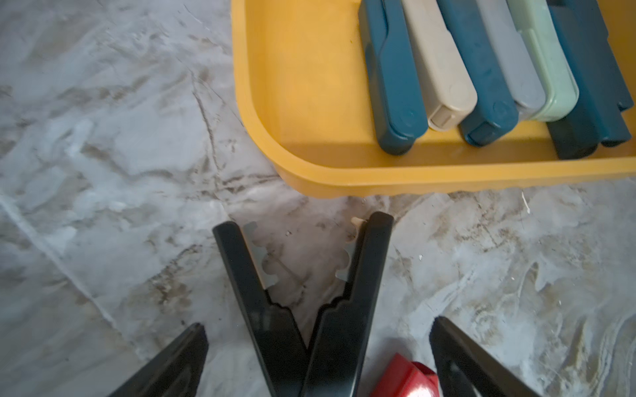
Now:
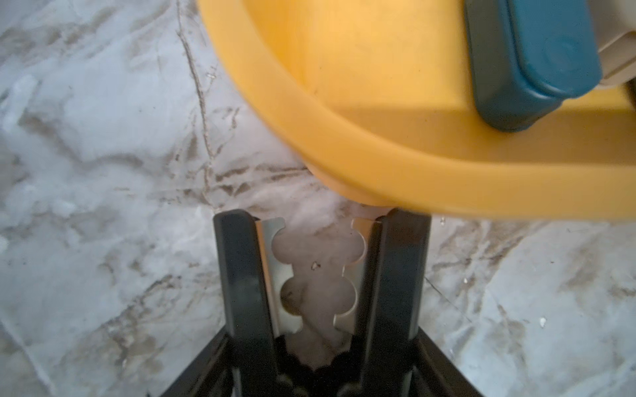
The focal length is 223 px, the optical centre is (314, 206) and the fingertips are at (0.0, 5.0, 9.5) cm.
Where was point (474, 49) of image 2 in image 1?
[373, 108]
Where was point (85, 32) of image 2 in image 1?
[128, 91]
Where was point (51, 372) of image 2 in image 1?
[113, 313]
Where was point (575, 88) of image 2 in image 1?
[414, 134]
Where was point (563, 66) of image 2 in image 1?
[409, 123]
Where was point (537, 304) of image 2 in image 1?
[417, 247]
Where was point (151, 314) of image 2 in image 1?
[183, 270]
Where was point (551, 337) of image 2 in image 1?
[425, 265]
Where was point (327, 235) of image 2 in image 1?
[295, 215]
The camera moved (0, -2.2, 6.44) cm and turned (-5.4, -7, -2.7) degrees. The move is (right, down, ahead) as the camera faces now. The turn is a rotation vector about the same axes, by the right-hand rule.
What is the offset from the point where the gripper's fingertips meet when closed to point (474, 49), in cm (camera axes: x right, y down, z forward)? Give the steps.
Match in image 1: (373, 108)
Lens distortion: small
Without the rotation = (373, 108) rotated by (5.4, 7, 2.7) degrees = (413, 81)
Parallax in x = 413 - 474 = -61 px
Pixels from centre = 413 - 314 = 99 px
Depth = (focal length × move right - pixels from centre × move ahead) / parallax = (223 × 0 - 99 × 6.44) / (-61) = (0 - 637.56) / (-61) = -637.56 / (-61) = 10.5 cm
Right of the camera ≈ 7.6 cm
Down from the camera ≈ -7.0 cm
Offset = (right, down, depth) - fingertips = (7.6, -7.0, 10.5) - (0.0, 5.0, 9.5) = (7.6, -12.0, 1.0) cm
Between the fingers? no
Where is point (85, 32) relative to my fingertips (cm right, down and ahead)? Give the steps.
Match in image 1: (128, 91)
Lens distortion: small
Without the rotation = (128, 91) rotated by (5.4, 7, 2.7) degrees = (167, 67)
Parallax in x = 167 - 85 = 82 px
Pixels from centre = 167 - 314 = -147 px
Depth = (focal length × move right - pixels from centre × move ahead) / parallax = (223 × 0 - (-147) × 6.44) / 82 = (0 - (-946.68)) / 82 = 946.68 / 82 = 11.5 cm
Right of the camera ≈ -11.8 cm
Down from the camera ≈ -8.5 cm
Offset = (right, down, depth) - fingertips = (-11.8, -8.5, 11.5) - (0.0, 5.0, 9.5) = (-11.8, -13.5, 2.0) cm
Between the fingers? no
